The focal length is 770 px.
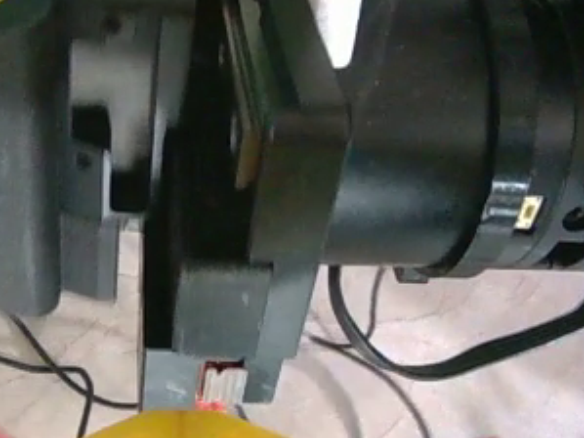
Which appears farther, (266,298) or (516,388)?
(516,388)

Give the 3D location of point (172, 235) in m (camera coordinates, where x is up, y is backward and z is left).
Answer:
(-0.002, -0.104, 0.016)

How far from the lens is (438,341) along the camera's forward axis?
0.307 meters

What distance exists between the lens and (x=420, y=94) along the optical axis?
0.117m

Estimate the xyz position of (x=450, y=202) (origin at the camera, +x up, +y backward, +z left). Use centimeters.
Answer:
(0.3, -12.3, -2.4)

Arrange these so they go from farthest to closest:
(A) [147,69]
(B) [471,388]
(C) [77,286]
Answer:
(B) [471,388]
(C) [77,286]
(A) [147,69]

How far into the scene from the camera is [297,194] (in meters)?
0.090

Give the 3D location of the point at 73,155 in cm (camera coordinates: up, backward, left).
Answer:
(1.0, -11.3, 3.3)

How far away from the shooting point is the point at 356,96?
11.4cm

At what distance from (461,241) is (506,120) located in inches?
0.85

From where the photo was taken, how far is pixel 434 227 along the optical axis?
12.6 cm

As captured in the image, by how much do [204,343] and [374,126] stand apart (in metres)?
0.040

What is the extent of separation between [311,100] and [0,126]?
4.5 centimetres

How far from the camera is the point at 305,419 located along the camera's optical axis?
26.1cm

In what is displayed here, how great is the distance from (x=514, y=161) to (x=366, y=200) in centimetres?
2.3

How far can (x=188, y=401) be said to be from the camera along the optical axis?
11.8cm

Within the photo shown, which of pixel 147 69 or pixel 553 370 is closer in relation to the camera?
pixel 147 69

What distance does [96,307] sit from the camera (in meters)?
0.229

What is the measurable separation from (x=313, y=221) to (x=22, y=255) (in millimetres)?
51

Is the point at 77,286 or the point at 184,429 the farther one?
the point at 77,286

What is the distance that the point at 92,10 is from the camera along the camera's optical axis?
10.0 centimetres

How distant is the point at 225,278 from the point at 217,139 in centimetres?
2.4

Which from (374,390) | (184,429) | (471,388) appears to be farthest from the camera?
(471,388)
